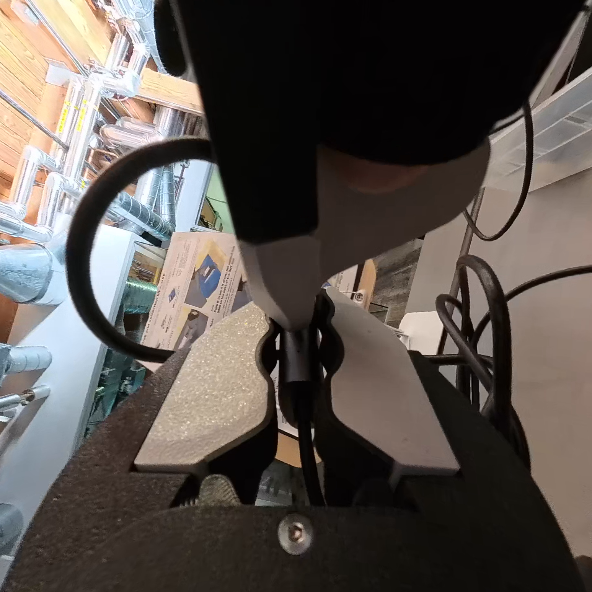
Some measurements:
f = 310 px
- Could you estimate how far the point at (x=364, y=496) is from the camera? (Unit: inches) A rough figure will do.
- Its depth is about 2 in.
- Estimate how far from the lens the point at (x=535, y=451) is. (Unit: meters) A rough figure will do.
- It's about 0.25 m away.
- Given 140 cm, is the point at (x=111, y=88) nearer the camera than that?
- no
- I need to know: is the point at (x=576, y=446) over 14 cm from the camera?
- yes
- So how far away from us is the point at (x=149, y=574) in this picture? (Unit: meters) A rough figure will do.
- Estimated at 0.04 m.
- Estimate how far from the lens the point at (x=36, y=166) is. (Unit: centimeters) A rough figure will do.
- Close to 244 cm.
